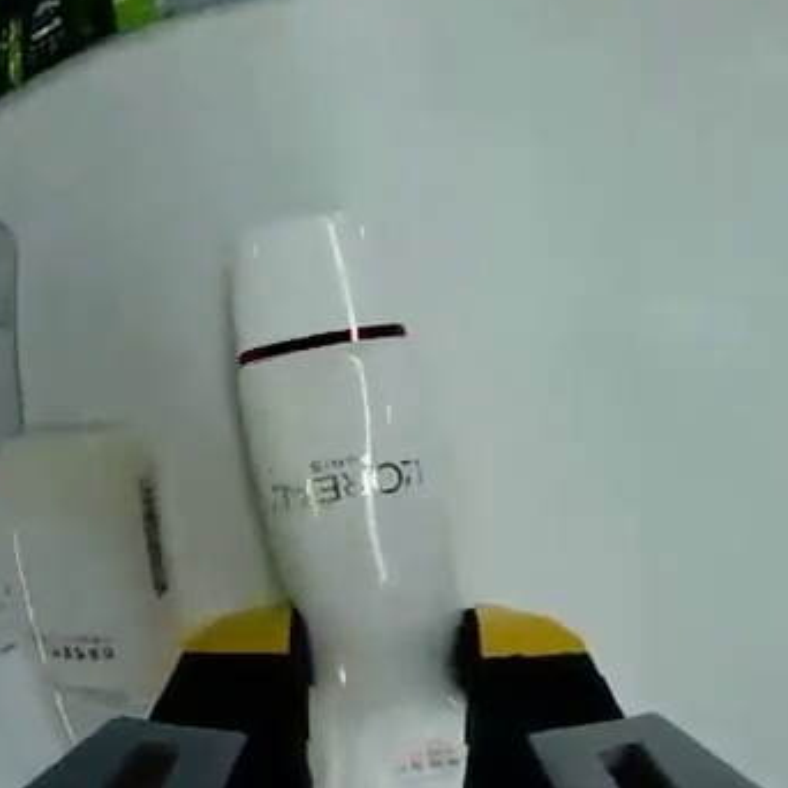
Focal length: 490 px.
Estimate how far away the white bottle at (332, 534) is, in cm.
11.3
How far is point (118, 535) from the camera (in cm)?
9.2
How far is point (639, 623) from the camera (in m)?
0.142
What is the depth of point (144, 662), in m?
0.088
